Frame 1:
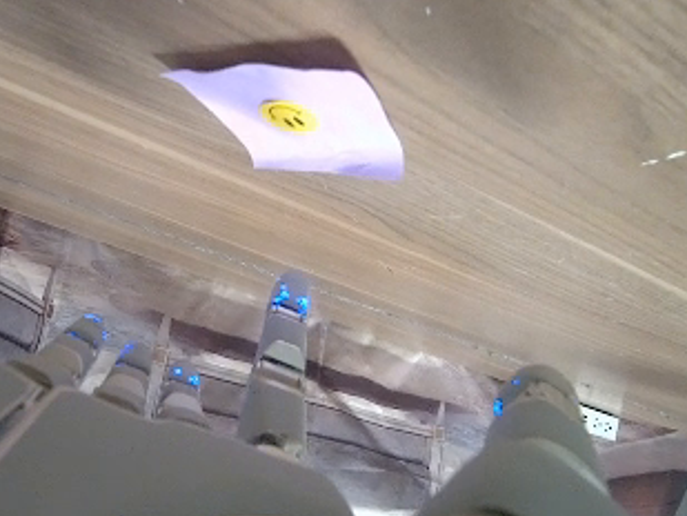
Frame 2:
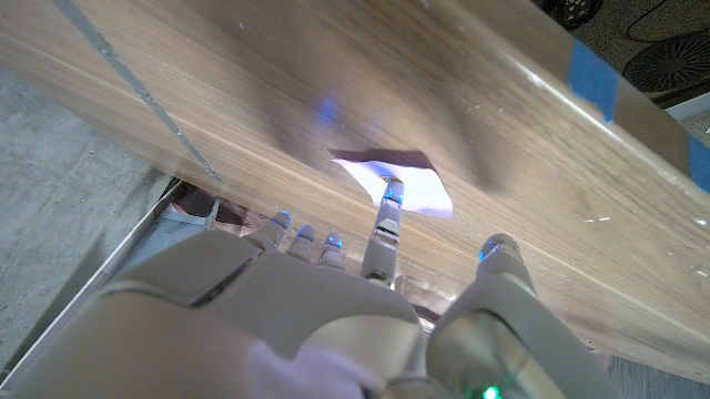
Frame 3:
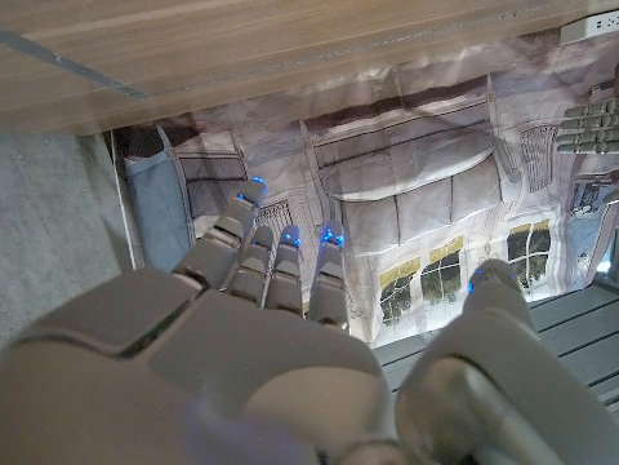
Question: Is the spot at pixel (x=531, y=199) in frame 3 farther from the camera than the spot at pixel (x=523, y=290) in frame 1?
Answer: Yep.

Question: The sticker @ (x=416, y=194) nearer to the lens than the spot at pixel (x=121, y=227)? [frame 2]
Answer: Yep.

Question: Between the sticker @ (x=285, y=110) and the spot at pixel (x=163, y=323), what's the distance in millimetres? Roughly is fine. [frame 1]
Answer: 605 mm.

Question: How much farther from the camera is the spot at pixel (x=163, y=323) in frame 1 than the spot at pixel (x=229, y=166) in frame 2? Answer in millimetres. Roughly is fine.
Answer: 375 mm.

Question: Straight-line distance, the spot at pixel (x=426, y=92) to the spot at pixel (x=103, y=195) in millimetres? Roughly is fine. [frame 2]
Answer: 743 mm.

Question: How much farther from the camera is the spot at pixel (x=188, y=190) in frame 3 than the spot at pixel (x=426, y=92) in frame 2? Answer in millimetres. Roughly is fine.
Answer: 672 mm.

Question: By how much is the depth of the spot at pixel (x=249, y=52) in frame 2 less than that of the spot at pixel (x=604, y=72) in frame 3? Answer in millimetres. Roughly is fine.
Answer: 785 mm.

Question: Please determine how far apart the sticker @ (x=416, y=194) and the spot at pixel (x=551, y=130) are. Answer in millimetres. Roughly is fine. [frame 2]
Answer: 105 mm.

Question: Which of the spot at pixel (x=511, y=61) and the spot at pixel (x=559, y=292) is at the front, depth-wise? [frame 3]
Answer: The spot at pixel (x=511, y=61).

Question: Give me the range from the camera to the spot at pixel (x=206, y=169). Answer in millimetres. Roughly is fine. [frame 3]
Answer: 762 mm.

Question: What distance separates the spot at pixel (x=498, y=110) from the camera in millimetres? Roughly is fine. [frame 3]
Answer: 879 mm.

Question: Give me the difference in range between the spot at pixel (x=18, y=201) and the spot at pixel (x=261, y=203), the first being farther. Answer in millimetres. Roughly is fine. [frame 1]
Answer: 233 mm.

